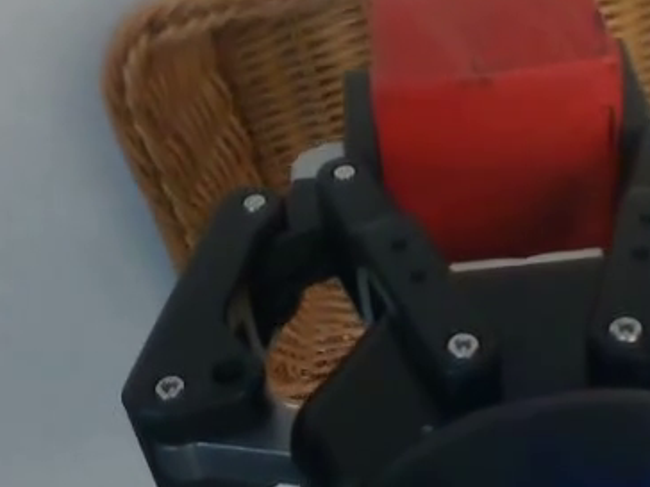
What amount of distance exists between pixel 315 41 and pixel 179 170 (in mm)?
70

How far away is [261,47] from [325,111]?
0.117 ft

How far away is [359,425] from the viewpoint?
5.38 inches

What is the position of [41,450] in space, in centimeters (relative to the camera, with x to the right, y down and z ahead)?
(-14.1, 10.4, 54.9)

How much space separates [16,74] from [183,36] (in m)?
0.107

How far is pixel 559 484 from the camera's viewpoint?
111 millimetres

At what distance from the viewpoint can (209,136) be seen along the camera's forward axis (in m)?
0.404

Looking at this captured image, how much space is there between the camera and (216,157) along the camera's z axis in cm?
40.7

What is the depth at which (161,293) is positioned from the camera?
488mm

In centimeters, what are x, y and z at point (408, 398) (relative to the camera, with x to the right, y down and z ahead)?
(1.1, 2.0, 13.9)

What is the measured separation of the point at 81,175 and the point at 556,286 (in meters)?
0.327

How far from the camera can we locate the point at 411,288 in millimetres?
148

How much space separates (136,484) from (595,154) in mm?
427

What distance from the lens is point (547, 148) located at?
0.190 metres

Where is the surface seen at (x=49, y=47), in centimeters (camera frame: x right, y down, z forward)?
(-10.3, -7.4, 41.4)

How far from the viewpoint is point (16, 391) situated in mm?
523

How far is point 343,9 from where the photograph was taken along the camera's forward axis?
0.395m

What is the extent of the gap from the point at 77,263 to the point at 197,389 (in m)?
0.338
